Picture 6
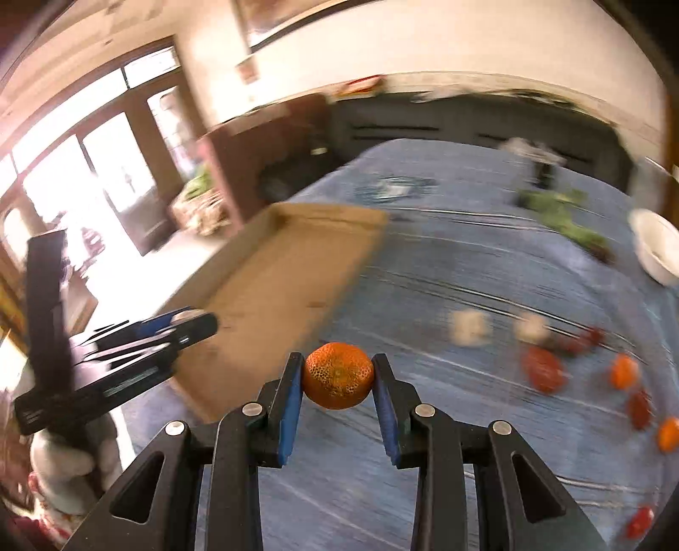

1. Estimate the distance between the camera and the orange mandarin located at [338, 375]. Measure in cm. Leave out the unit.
10.6
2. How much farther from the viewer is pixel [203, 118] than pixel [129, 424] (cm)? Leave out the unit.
227.4
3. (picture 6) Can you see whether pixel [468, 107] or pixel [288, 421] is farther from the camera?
pixel [468, 107]
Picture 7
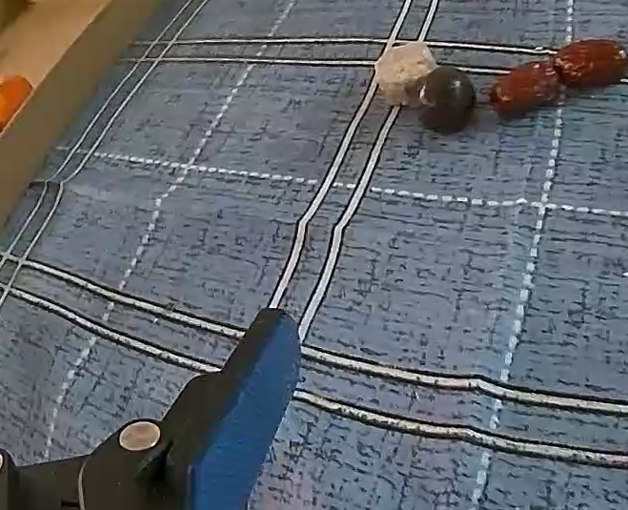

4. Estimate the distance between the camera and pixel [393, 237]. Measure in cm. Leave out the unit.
20.3
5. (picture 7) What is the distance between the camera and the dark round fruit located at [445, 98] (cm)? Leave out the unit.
21.3
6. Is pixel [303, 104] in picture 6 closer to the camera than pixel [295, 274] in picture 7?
No.
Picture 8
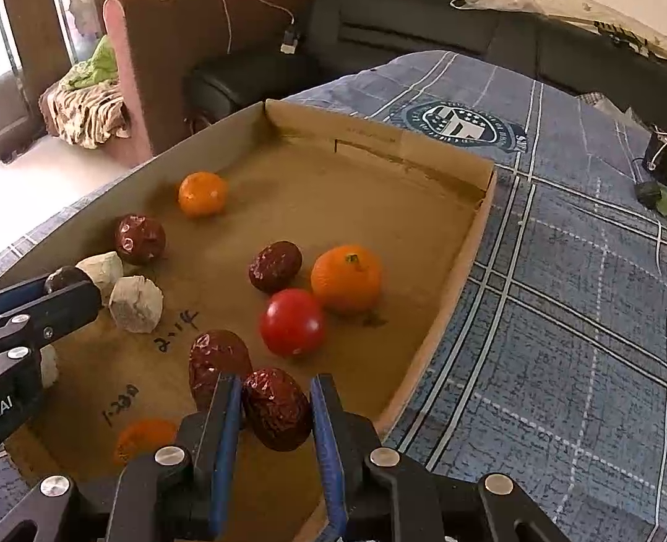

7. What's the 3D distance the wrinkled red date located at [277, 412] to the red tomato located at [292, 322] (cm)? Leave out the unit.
5.3
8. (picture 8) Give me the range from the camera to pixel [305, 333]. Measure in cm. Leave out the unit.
15.7
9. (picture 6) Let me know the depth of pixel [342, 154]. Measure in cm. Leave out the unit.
150.2
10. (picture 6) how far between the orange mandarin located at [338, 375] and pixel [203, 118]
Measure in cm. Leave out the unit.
369.8
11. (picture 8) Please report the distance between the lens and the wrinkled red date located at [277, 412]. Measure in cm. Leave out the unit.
10.8
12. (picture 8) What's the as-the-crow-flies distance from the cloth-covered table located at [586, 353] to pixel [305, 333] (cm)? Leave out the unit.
16.4
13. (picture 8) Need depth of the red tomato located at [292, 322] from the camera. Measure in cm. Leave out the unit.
15.7
